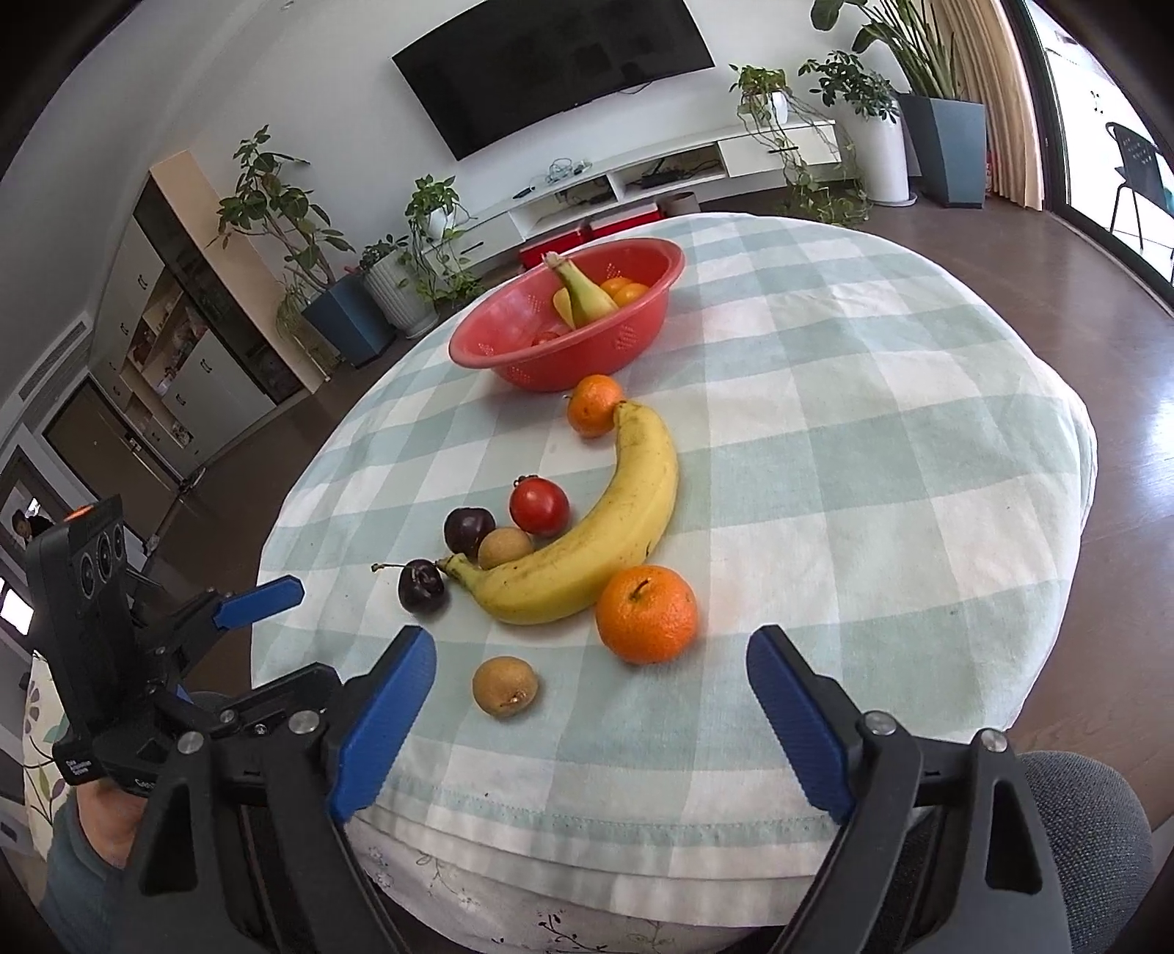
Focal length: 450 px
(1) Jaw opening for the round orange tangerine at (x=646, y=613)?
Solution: approx. 3.8 cm
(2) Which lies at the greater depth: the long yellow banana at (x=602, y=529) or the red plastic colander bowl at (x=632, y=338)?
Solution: the red plastic colander bowl
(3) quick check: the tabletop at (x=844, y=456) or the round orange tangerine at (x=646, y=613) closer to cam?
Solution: the round orange tangerine
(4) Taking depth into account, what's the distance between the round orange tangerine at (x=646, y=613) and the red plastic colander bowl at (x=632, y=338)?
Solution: approx. 20.1 cm
